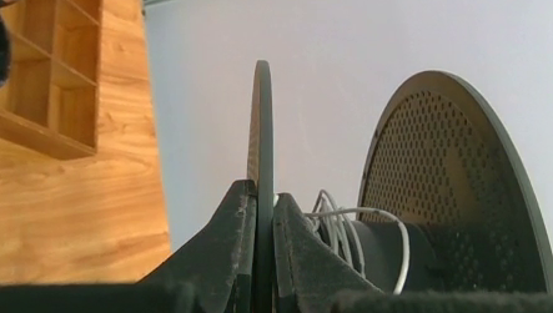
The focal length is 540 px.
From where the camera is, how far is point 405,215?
19.9 cm

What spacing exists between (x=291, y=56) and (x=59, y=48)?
1.314 ft

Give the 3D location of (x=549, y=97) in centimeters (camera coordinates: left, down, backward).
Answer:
(-41.6, -9.0, -82.0)

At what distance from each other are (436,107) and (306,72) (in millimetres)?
748

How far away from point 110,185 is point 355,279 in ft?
2.29

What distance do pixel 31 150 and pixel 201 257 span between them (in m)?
0.56

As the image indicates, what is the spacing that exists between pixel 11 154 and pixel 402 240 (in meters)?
0.50

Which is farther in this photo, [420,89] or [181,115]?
[181,115]

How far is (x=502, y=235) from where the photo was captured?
14.2cm

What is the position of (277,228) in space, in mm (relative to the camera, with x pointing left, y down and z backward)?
(0, 14, -109)

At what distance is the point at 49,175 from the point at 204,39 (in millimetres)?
441

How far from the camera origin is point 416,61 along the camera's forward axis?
0.87 meters

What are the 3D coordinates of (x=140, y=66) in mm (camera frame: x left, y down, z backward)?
(224, -148, -878)

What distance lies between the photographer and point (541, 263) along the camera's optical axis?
12.7 centimetres

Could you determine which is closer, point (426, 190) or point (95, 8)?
point (426, 190)

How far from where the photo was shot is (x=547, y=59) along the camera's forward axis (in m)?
0.82

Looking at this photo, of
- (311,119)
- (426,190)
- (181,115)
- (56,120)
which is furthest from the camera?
(181,115)

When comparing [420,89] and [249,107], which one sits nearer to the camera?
[420,89]

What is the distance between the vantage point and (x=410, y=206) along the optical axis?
0.20 meters

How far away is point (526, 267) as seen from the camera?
5.21 inches

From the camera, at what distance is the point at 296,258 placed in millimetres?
93

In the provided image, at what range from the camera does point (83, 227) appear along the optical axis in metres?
0.67

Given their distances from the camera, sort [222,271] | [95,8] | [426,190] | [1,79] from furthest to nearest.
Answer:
[95,8] > [1,79] > [426,190] > [222,271]
